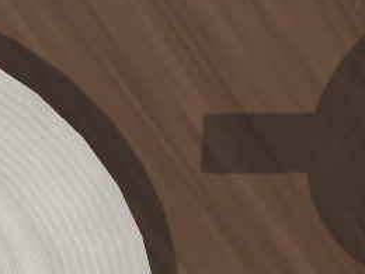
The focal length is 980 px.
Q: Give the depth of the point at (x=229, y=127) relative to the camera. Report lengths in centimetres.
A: 26.0 cm
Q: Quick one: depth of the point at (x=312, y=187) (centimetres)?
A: 27.1 cm
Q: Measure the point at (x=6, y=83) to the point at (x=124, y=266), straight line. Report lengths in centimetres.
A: 6.0 cm
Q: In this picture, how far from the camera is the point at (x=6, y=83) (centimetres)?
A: 23.2 cm
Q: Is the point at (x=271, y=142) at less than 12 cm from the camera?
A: No
